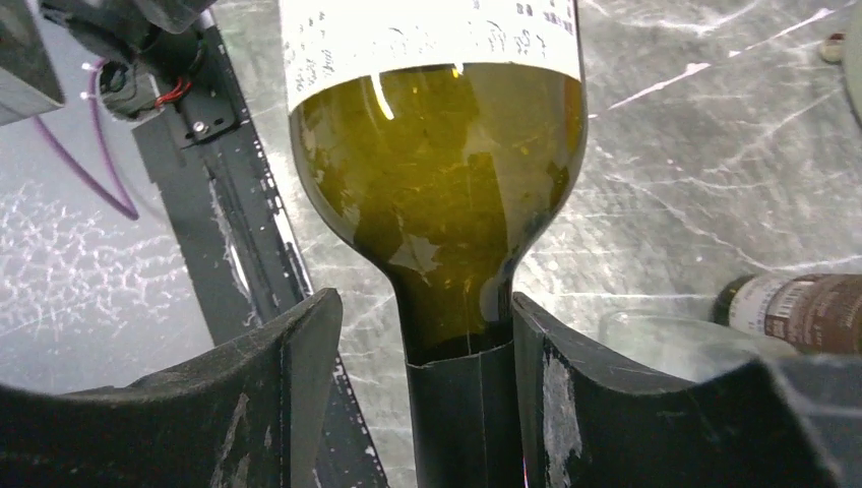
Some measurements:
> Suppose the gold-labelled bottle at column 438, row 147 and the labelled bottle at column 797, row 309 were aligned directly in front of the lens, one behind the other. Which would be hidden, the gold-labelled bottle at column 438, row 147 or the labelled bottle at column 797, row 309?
The labelled bottle.
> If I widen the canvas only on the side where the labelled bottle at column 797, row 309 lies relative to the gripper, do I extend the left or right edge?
Right.
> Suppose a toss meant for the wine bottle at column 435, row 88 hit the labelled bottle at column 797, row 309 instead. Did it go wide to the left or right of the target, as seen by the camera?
Right.
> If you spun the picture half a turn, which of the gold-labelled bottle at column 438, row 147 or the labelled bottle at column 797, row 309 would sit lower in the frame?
The gold-labelled bottle.
